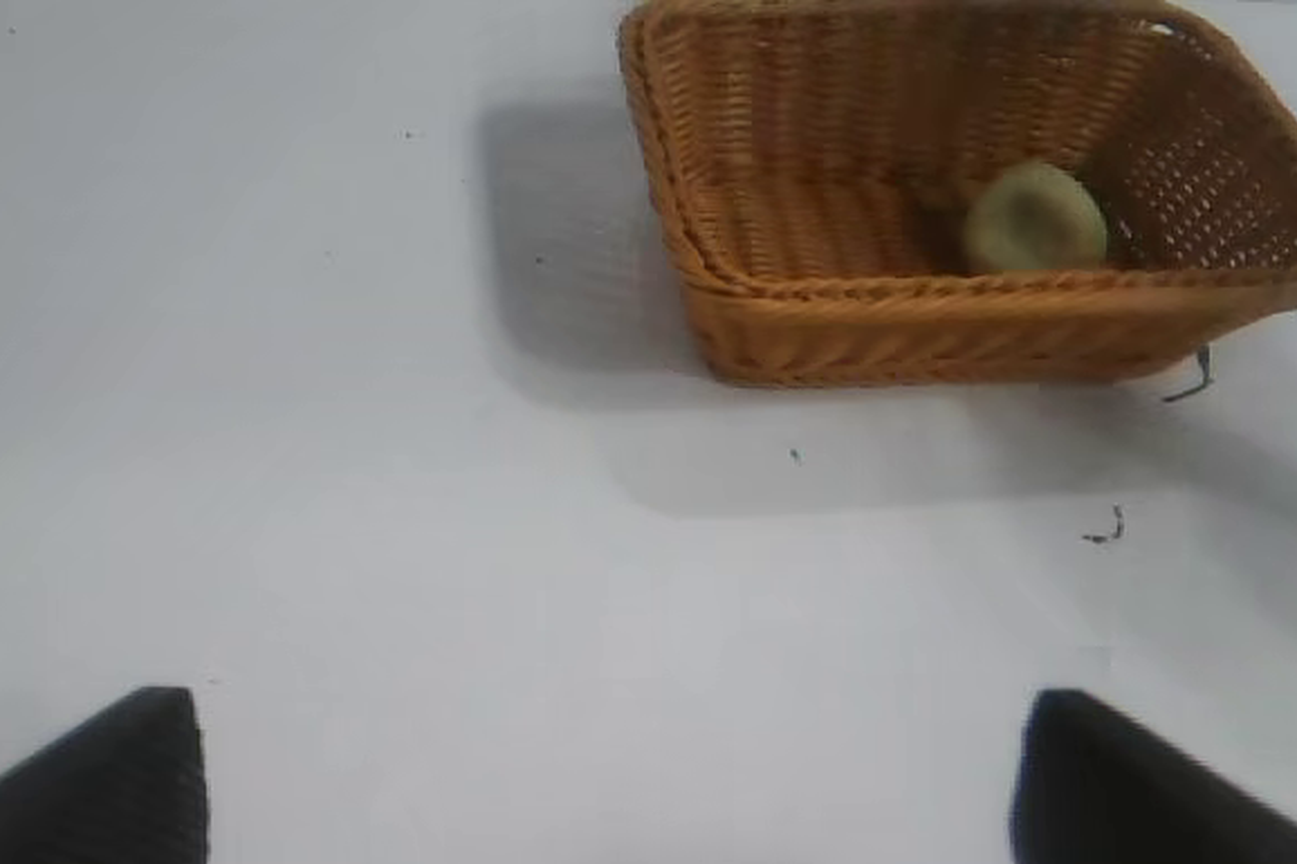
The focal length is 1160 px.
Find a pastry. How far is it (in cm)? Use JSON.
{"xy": [1035, 218], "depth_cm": 46.6}
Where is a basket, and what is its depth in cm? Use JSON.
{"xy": [878, 295], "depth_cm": 37.6}
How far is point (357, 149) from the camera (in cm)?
50.0
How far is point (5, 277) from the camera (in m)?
0.433
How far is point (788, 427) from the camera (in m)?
0.435
